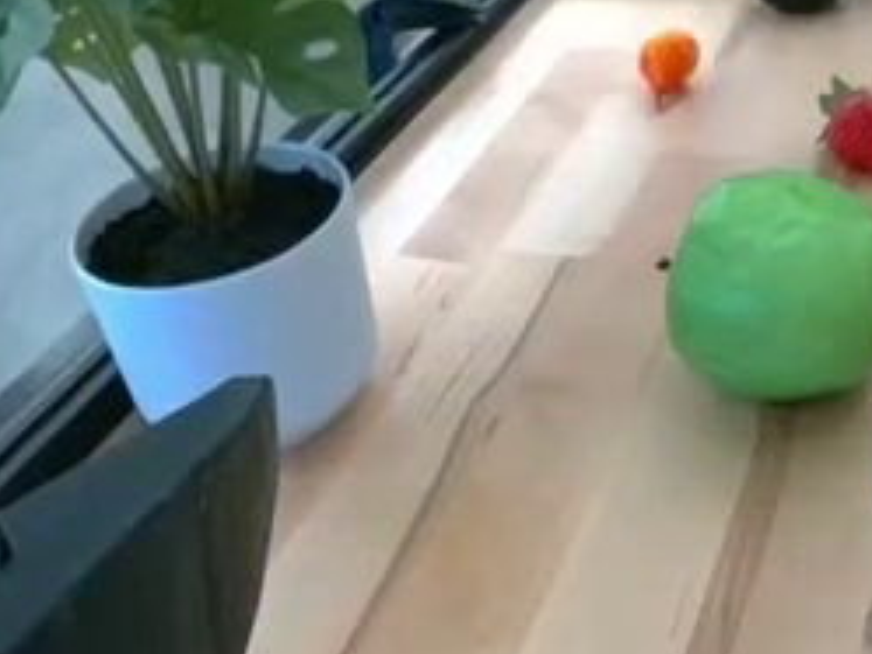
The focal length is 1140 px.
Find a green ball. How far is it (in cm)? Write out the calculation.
Position in the image: (786, 260)
Edge pixels: (784, 173), (784, 400)
Size in pixels = 400 - 173 = 227 px
True size ≈ 7.3 cm
Distance = focal length × true size / size in pixels = 1140 × 7.3 / 227 = 36.7 cm
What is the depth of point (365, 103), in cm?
31.6
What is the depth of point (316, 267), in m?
0.369
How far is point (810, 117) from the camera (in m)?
0.559
